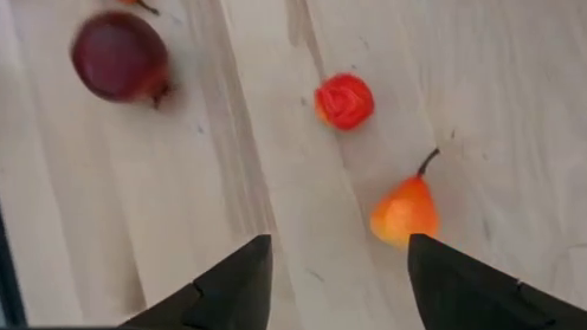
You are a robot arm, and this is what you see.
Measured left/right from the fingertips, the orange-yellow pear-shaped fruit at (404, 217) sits 3.8 centimetres to the right.
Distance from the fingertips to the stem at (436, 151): 10.9 centimetres.
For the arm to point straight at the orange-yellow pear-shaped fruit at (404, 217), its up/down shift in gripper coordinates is 2.2 centimetres down.
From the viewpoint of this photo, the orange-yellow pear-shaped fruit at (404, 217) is 18.1 centimetres away.
